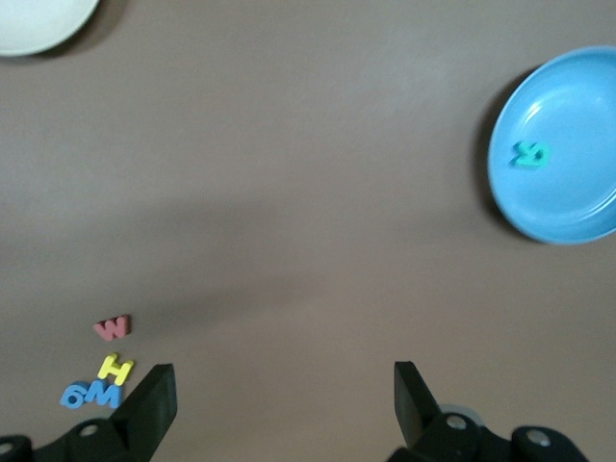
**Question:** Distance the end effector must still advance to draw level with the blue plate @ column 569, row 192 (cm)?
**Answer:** 25 cm.

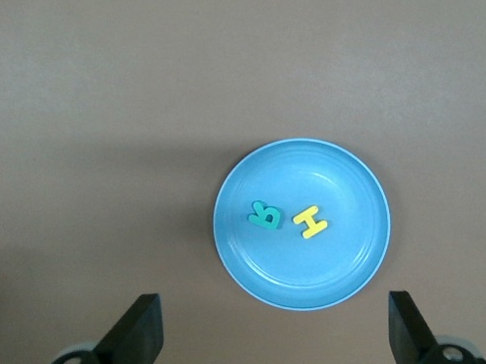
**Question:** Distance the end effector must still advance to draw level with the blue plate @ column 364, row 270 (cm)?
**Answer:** 27 cm.

